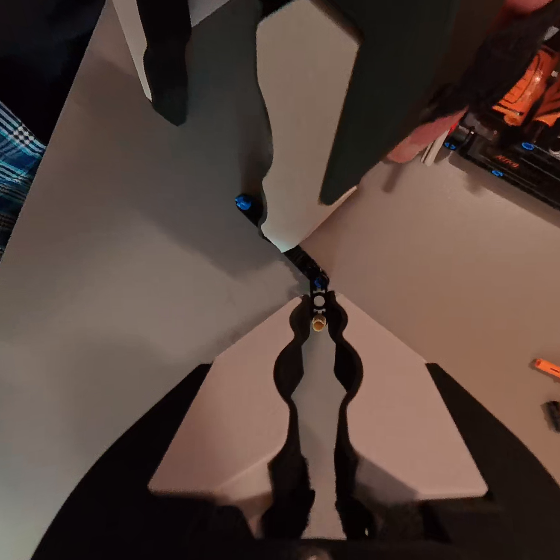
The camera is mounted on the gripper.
Would you say the beam seen at x=310, y=275 lies more than 7 centimetres from where the camera is?
[A] Yes
[B] No
[A]
Would you say the bench seen at x=109, y=319 lies more than 9.7 centimetres from where the camera is?
[A] No
[B] Yes
[B]
Would you say point x=14, y=284 lies more than 8 centimetres from where the camera is?
[A] No
[B] Yes
[B]
Would you say point x=108, y=72 lies more than 9 centimetres from where the camera is?
[A] Yes
[B] No
[A]
Would you say point x=283, y=269 lies more than 30 centimetres from where the camera is?
[A] No
[B] Yes
[A]
Would you say point x=461, y=303 lies more than 7 centimetres from where the camera is?
[A] Yes
[B] No
[A]
